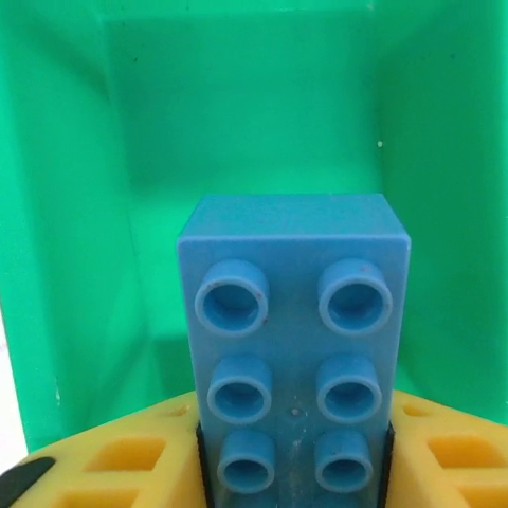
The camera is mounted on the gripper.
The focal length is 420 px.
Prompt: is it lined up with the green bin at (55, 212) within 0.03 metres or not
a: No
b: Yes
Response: a

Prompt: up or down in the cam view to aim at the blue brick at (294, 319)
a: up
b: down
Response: a

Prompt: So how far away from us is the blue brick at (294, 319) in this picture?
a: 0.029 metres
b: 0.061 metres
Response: b

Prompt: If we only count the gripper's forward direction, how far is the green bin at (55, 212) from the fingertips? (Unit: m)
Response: 0.018 metres

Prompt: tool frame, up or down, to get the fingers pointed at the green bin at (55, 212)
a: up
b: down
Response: a

